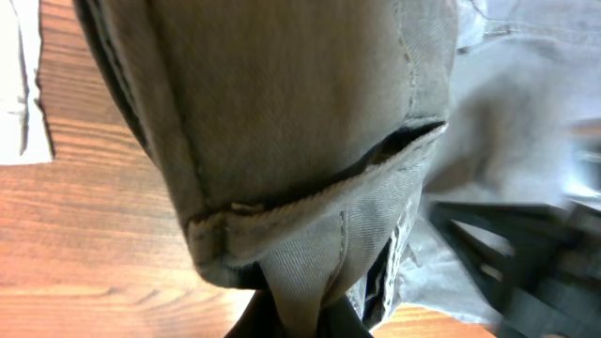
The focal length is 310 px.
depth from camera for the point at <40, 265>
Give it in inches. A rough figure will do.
about 11 inches
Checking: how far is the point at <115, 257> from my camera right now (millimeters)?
about 274 millimeters
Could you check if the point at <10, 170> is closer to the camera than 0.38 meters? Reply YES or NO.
YES
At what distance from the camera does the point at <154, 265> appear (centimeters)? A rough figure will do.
about 28 centimeters
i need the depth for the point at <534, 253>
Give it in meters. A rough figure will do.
about 0.18 meters
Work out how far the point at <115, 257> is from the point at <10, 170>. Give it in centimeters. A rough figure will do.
about 11 centimeters
